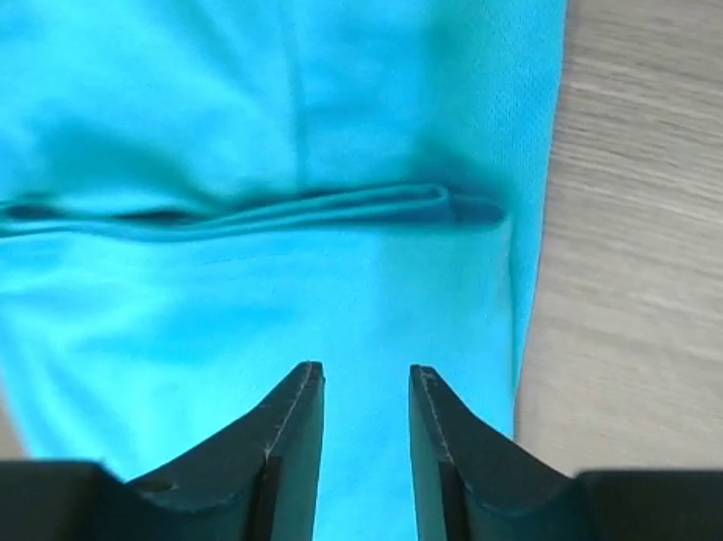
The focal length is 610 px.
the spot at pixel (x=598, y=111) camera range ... 19 cm.
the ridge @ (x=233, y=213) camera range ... 22 cm.
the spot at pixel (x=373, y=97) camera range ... 20 cm.
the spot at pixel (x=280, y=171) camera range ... 22 cm.
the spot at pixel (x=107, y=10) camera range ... 21 cm.
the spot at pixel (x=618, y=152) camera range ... 19 cm.
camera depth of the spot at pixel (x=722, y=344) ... 20 cm.
